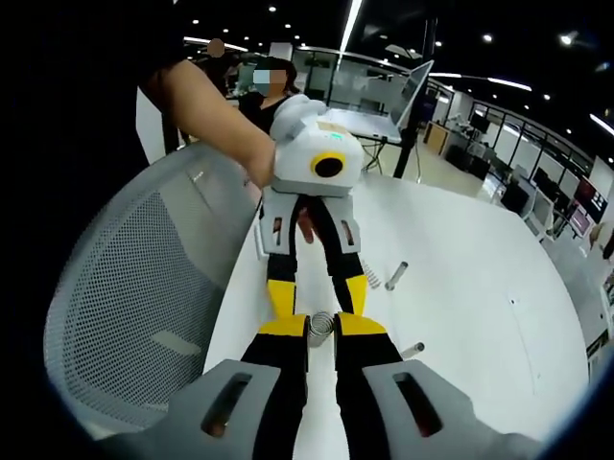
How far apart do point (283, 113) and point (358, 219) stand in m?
0.31

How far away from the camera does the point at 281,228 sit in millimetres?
169

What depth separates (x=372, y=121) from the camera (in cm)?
58.5

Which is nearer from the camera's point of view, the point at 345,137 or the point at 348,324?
the point at 348,324

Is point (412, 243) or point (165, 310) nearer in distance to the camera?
point (165, 310)

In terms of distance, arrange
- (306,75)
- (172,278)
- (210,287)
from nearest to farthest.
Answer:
(172,278), (210,287), (306,75)

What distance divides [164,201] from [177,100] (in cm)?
13.7

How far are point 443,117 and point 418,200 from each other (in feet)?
19.37

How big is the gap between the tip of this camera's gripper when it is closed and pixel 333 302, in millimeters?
151

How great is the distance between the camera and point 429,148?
4.27 m

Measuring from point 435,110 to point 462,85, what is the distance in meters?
1.35

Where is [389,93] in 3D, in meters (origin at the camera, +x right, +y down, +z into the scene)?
(1.943, -3.505, 4.268)

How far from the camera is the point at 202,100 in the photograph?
0.624ft

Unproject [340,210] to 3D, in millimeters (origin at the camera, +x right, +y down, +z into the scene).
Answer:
(24, -15, 193)

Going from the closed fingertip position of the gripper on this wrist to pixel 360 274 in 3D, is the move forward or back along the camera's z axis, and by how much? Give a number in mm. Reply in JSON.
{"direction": "forward", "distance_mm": 49}

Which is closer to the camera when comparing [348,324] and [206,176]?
[348,324]

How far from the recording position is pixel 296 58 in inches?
165.42

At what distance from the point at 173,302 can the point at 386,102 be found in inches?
226.92

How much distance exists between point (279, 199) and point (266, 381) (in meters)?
0.15

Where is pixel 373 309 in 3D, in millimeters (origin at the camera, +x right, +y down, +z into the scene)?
(84, 118, 266)

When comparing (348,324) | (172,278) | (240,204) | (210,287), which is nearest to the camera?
(348,324)

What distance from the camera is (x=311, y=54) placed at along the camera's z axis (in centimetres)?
406.0

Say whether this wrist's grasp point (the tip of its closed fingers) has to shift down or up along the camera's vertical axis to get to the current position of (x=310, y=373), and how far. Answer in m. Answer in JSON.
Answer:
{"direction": "down", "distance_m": 0.106}

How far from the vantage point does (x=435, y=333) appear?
236mm

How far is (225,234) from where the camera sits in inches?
12.38

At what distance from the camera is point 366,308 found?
26.6 centimetres

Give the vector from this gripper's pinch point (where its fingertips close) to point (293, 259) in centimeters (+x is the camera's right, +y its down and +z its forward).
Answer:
(-2.2, -3.5, 4.0)
